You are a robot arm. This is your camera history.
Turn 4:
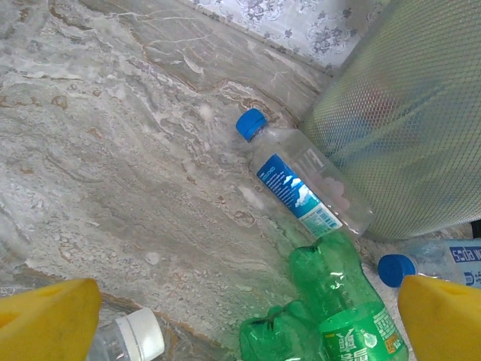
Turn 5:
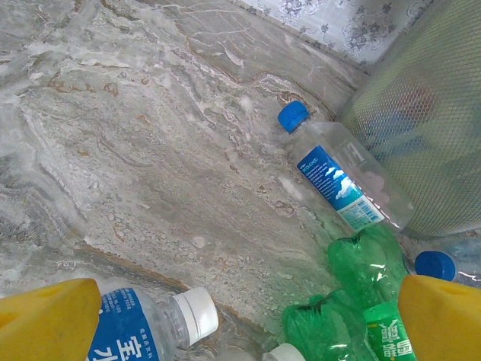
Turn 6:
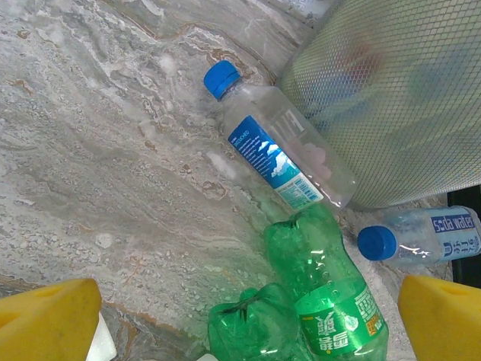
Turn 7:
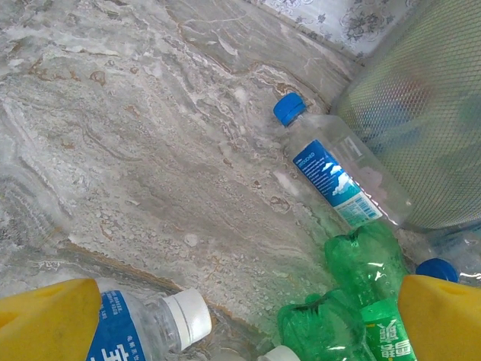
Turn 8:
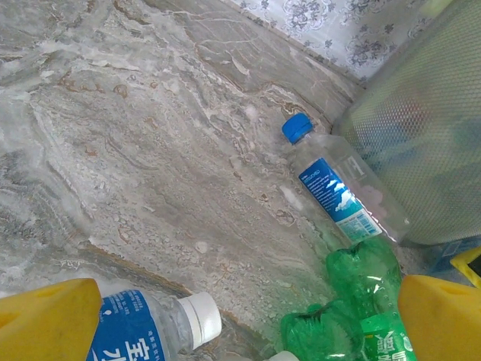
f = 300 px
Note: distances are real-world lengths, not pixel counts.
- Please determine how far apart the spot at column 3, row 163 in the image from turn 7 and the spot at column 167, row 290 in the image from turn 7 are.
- about 14.5 centimeters
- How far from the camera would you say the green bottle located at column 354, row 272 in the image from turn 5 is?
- about 24.7 centimeters
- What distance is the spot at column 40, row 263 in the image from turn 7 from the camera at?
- about 19.2 centimeters
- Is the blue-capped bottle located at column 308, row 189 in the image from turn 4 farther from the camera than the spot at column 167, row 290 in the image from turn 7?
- yep
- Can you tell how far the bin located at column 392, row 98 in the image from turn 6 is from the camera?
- about 21.0 centimeters
